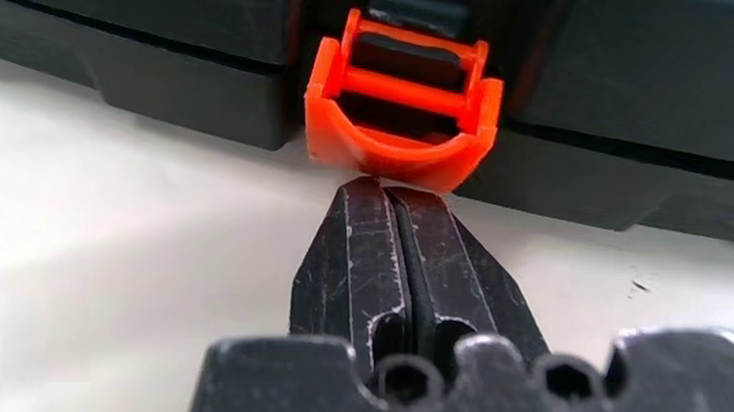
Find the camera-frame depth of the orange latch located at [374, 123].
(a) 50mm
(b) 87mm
(b) 87mm
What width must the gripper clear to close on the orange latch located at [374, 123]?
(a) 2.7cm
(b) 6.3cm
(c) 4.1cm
(a) 2.7cm
